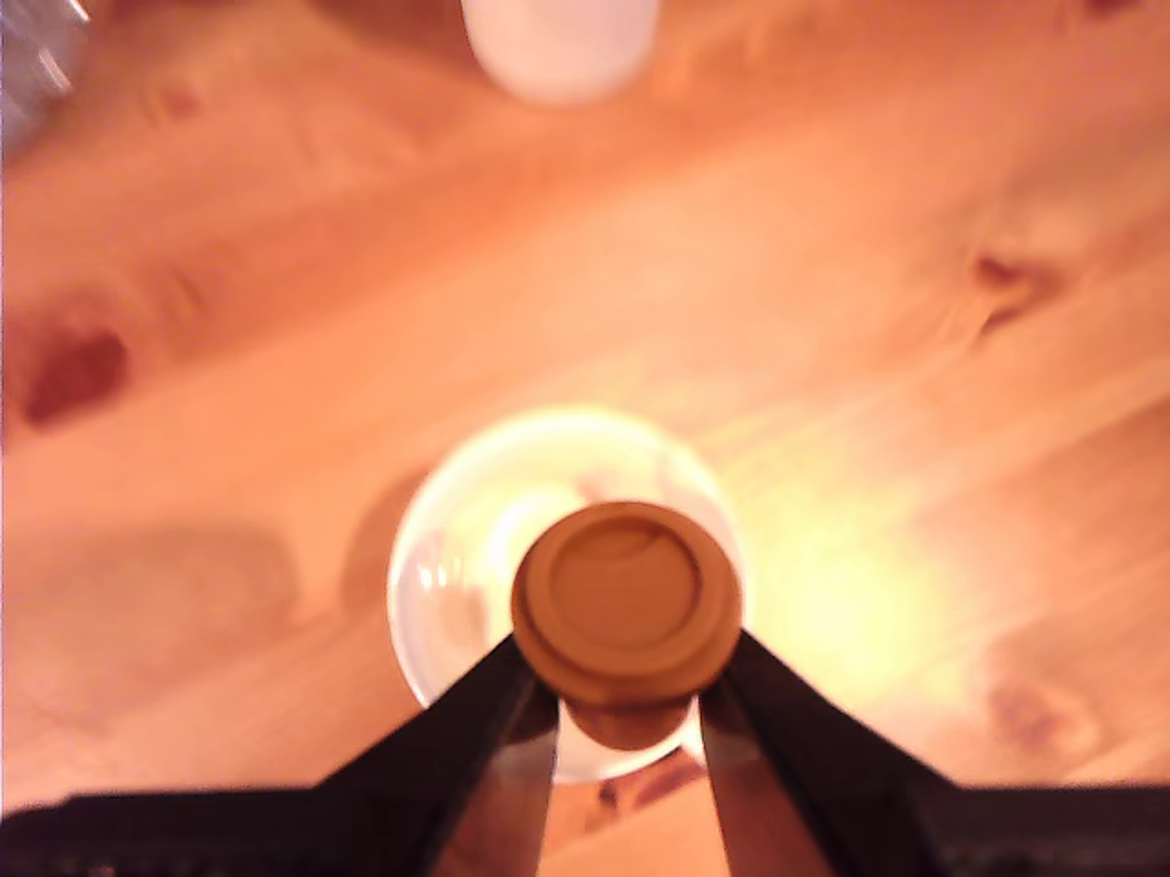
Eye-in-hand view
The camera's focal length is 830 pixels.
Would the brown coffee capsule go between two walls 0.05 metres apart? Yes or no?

yes

